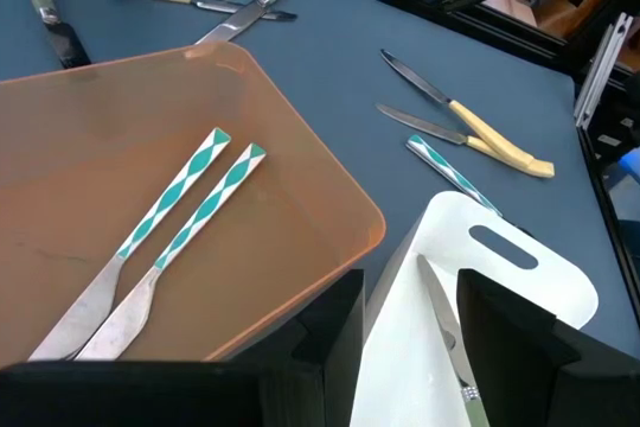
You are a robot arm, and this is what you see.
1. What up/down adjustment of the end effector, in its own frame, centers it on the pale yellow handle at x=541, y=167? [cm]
The TCP, moving up or down in gripper coordinates to center on the pale yellow handle at x=541, y=167, needs to go 3.9 cm down.
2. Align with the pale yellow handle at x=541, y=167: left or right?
With respect to the fingers, the pale yellow handle at x=541, y=167 is located on the right.
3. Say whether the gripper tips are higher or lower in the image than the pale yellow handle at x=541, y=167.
The gripper tips are lower in the image.
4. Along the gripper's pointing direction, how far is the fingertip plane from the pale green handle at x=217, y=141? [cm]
The remaining forward travel before the fingers are even with the pale green handle at x=217, y=141 is 20.0 cm.
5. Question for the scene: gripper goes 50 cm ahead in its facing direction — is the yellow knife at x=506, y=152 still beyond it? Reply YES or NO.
NO.
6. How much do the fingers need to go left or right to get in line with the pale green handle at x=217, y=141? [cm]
Compared with the fingertips, the pale green handle at x=217, y=141 sits off to the side by 13.2 cm left.
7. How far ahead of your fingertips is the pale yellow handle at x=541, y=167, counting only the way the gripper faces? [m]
The approach-axis offset between the TCP and the pale yellow handle at x=541, y=167 is 0.330 m.
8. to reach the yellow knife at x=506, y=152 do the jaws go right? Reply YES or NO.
YES.
